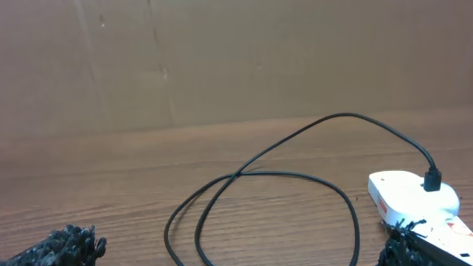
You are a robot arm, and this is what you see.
**Question:** After a left-right mirror of this image, would the black plug sit in the left or right half?
**Answer:** left

**Question:** Should a stitched panorama frame go on the left or right edge to reveal more space on the black plug's side of the gripper?
**Answer:** right

